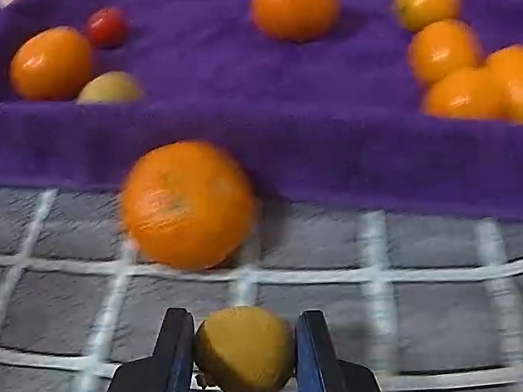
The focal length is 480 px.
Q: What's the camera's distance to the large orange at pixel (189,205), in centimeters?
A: 14.1 cm
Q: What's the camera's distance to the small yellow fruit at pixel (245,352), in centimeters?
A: 10.9 cm
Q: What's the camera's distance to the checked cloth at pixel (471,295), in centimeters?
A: 14.0 cm
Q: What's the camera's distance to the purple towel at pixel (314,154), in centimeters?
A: 15.6 cm
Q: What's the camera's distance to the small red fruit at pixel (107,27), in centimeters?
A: 24.8 cm
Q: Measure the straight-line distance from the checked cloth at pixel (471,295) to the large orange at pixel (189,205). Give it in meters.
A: 0.093 m
